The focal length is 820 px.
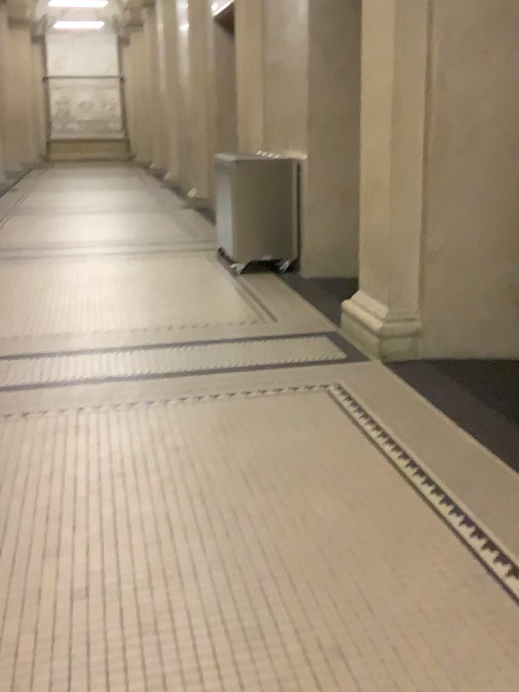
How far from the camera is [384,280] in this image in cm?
463

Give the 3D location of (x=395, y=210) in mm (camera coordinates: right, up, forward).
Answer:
(753, 746, 4491)

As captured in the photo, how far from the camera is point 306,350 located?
4.77 metres

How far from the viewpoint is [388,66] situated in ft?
14.1

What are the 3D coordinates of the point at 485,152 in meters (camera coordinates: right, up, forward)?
(1.21, 1.03, 4.30)

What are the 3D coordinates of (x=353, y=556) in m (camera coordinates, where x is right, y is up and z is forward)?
(0.29, -0.65, 2.59)

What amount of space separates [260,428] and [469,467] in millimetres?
928

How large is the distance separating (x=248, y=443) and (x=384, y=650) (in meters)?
1.44

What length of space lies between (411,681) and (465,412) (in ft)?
6.34

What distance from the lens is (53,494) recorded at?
306 cm

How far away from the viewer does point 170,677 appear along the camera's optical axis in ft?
6.78

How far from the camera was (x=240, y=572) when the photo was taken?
99.4 inches

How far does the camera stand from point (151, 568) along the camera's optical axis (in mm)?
2556

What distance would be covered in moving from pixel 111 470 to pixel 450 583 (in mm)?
1404

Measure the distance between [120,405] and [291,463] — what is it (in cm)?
108

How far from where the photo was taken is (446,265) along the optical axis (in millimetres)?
4492

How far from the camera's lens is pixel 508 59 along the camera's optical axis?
4.16 metres
